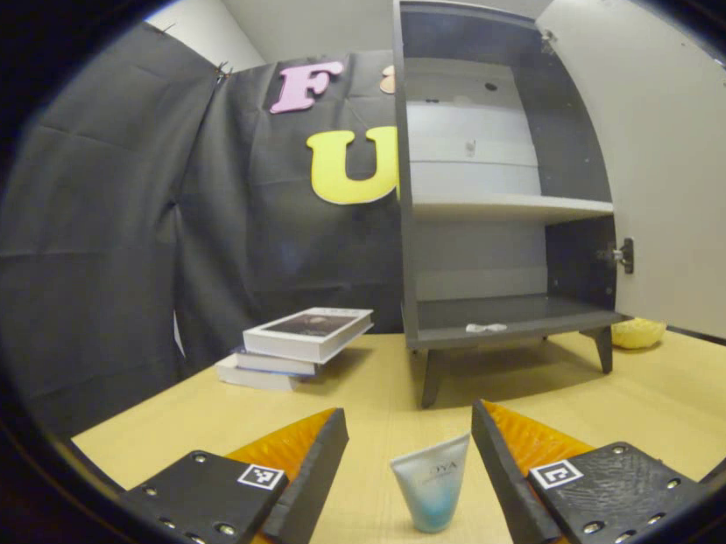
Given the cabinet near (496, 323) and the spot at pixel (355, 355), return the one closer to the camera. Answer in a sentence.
Depth-wise, of the cabinet near (496, 323) and the spot at pixel (355, 355), the nearer is the cabinet near (496, 323).
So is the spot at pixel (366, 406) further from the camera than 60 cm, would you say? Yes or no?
No.
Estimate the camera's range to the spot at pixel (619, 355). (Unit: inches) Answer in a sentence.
In this image, the depth of the spot at pixel (619, 355) is roughly 15.6 in.
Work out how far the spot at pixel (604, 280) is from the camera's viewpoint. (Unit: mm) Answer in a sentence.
The spot at pixel (604, 280) appears at a camera distance of 372 mm.
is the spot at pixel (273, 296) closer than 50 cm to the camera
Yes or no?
No.
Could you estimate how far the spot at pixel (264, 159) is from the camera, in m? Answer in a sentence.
Seen from the camera, the spot at pixel (264, 159) lies at a depth of 0.939 m.
